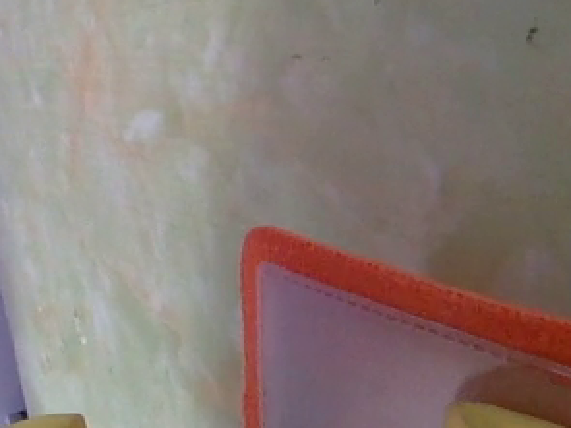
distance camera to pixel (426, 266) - 4.7 inches
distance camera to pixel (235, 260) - 6.9 inches
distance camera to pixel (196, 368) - 8.5 inches
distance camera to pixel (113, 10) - 7.9 inches
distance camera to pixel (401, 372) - 4.5 inches
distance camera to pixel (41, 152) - 12.0 inches
